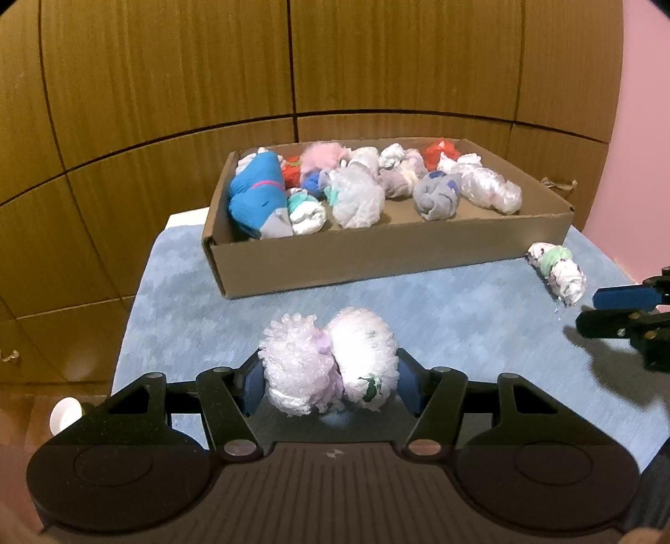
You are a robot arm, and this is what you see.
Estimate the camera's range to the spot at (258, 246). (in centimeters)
19.7 centimeters

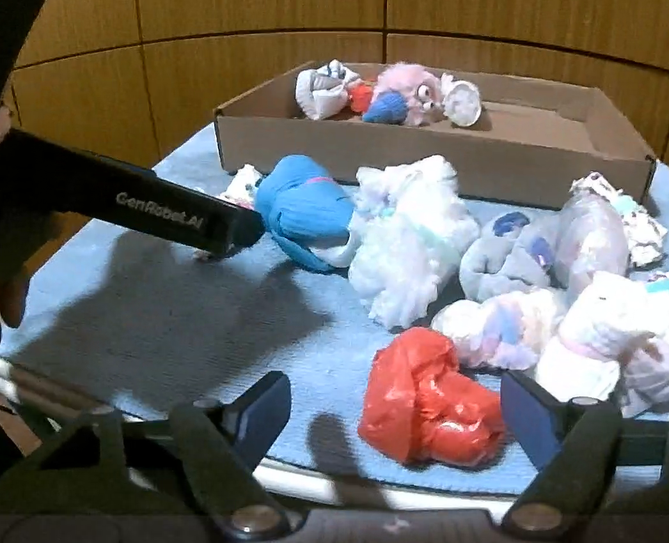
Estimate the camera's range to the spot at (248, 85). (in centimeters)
56.3 centimeters

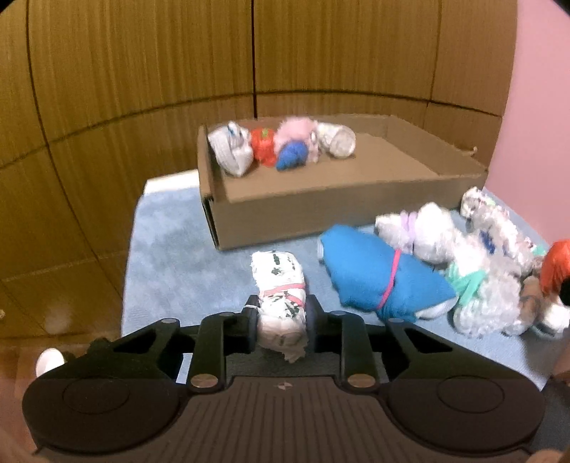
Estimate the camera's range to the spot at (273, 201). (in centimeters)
19.6 centimeters

